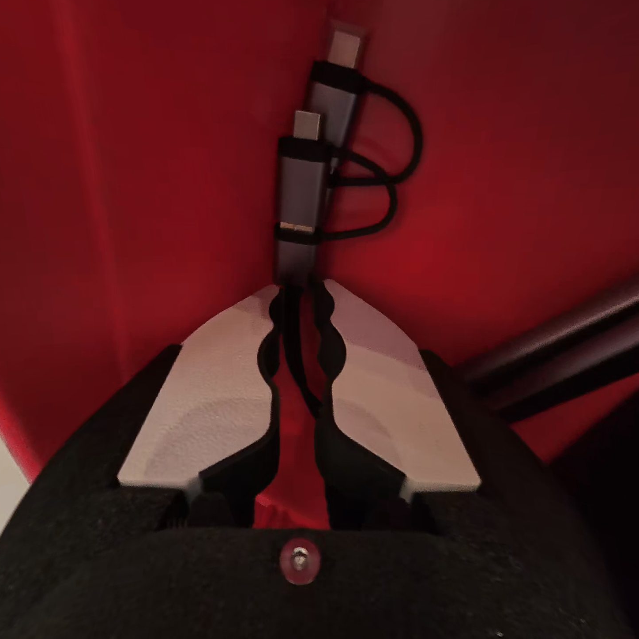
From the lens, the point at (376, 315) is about 0.109 m away.
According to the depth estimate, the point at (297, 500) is 0.160 m from the camera.
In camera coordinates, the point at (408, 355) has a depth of 0.095 m.
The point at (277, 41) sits 0.082 m from the camera.
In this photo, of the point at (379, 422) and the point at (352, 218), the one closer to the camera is the point at (379, 422).
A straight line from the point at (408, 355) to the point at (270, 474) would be 0.045 m long.
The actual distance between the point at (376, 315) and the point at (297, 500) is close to 0.100 m.
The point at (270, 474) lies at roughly 0.077 m from the camera.
